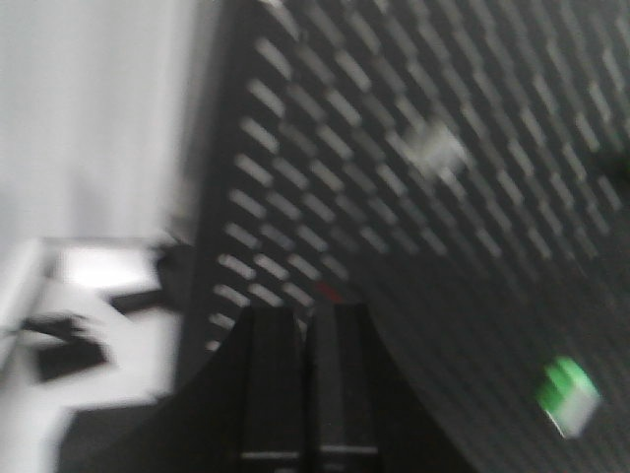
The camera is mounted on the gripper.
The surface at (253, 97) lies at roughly 0.201 m from the camera.
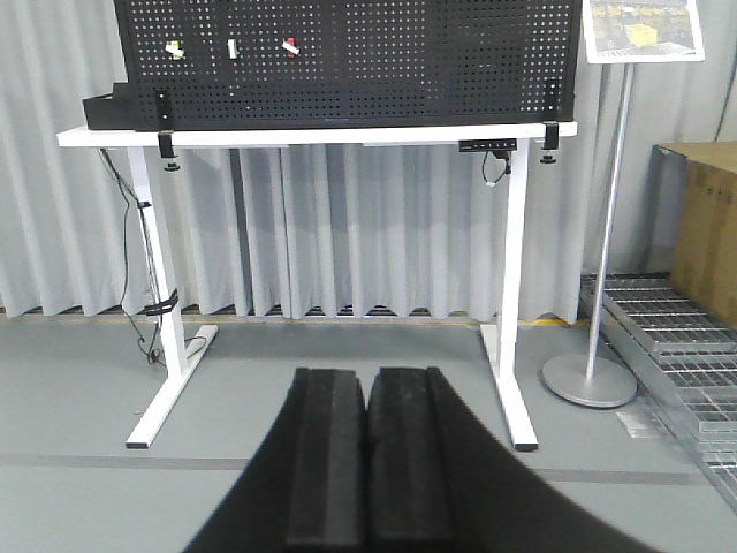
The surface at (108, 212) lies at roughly 2.137 m from the camera.
